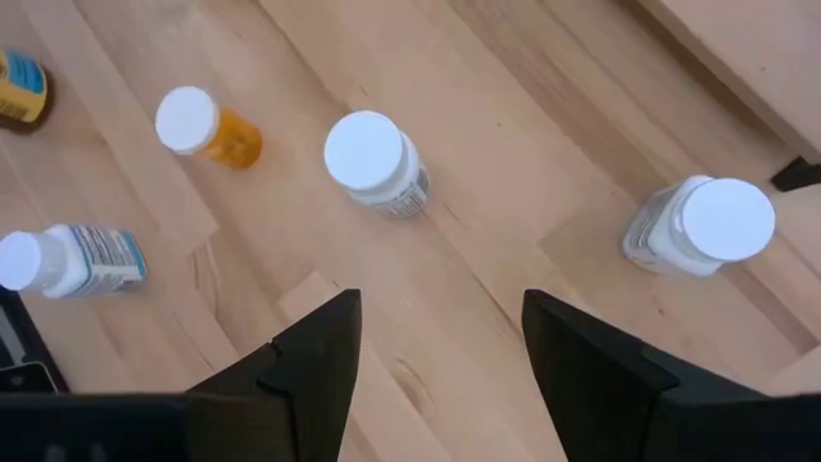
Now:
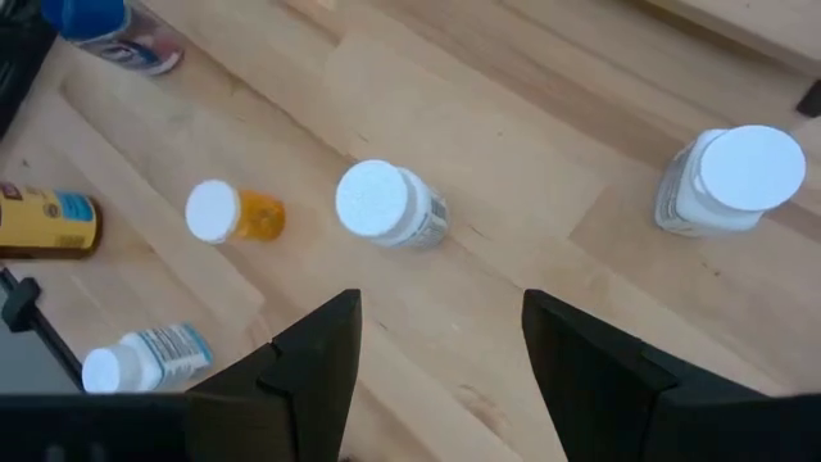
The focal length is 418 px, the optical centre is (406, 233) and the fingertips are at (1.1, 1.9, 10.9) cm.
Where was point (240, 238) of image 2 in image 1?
[208, 156]
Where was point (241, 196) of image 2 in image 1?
[221, 114]
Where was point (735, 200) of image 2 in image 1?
[706, 245]
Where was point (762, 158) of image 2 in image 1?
[739, 212]
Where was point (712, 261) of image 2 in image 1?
[661, 298]
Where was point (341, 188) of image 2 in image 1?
[334, 131]
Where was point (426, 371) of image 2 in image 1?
[368, 338]
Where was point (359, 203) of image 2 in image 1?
[349, 151]
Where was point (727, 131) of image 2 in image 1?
[714, 180]
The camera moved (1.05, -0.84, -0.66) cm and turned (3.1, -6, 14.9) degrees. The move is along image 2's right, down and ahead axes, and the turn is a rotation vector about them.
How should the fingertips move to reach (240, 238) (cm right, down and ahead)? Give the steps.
Match in image 1: (208, 156)
Lens distortion: small
Without the rotation = (208, 156) rotated by (-3.1, 6, -14.9) degrees = (250, 227)
Parallax in y = 227 − 238 = -11 px
Pixels from centre = 227 − 233 = -6 px
Depth = (focal length × move down − pixels from centre × move ahead) / parallax = (418 × (-0.84) − (-6) × (-0.66)) / (-11) = (-351.12 − 3.96) / (-11) = -355.08 / (-11) = 32.3 cm
Right of the camera = (x − centre x) × depth / focal length = (240 − 406) × 32.3 / 418 = -12.8 cm
Down from the camera = (y − centre y) × depth / focal length = (238 − 233) × 32.3 / 418 = 0.4 cm
Offset = (right, down, depth) − fingertips = (-12.8, 0.4, 32.3) − (1.1, 1.9, 10.9) = (-13.9, -1.5, 21.4) cm
Would the fingertips close on that exact spot? no
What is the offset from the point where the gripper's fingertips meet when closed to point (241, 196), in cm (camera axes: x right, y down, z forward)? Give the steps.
Match in image 1: (221, 114)
Lens distortion: small, but the shift is too small to rely on once the turn is undone
Depth by eye ≈ 30.8 cm
Right of the camera = (x − centre x) × depth / focal length = (241 − 406) × 30.8 / 418 = -12.2 cm
Down from the camera = (y − centre y) × depth / focal length = (196 − 233) × 30.8 / 418 = -2.7 cm
Offset = (right, down, depth) − fingertips = (-12.2, -2.7, 30.8) − (1.1, 1.9, 10.9) = (-13.3, -4.6, 19.9) cm
Would the fingertips close on that exact spot? no
